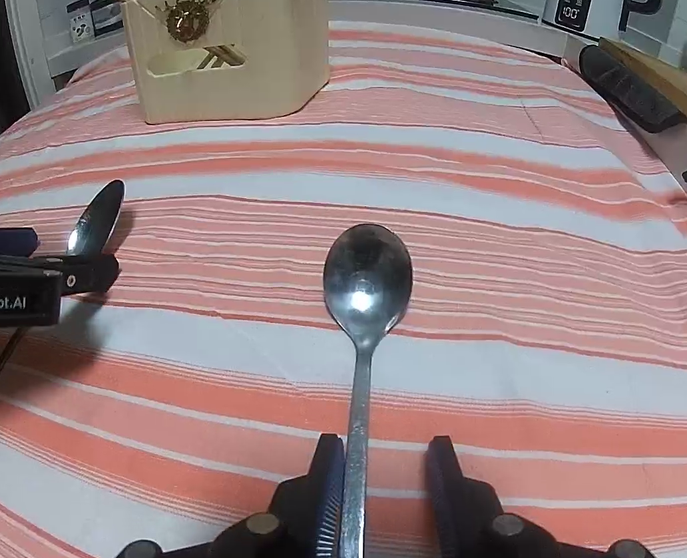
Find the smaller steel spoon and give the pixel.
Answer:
[366, 290]

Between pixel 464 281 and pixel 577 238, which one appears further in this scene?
pixel 577 238

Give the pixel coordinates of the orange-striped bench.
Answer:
(523, 209)

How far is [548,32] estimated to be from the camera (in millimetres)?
502

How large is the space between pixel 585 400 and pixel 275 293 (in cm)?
13.3

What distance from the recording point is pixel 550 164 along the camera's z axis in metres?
0.250

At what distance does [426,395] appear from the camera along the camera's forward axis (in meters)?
0.136

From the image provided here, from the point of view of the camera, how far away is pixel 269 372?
14.6cm

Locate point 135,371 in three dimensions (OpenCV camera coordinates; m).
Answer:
(-0.085, 0.034, 0.147)

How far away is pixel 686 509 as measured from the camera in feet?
0.296

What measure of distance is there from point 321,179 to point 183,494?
0.596 feet

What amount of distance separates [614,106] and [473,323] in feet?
1.209

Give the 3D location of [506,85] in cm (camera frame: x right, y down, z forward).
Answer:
(16.4, -21.1, 37.5)

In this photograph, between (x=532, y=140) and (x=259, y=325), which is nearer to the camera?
(x=259, y=325)

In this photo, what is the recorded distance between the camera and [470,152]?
0.259m

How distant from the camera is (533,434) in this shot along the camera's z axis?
0.399ft

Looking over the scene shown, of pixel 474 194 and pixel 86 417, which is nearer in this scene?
pixel 86 417

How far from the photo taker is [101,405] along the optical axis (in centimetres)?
13.5

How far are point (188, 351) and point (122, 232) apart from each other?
4.22 inches
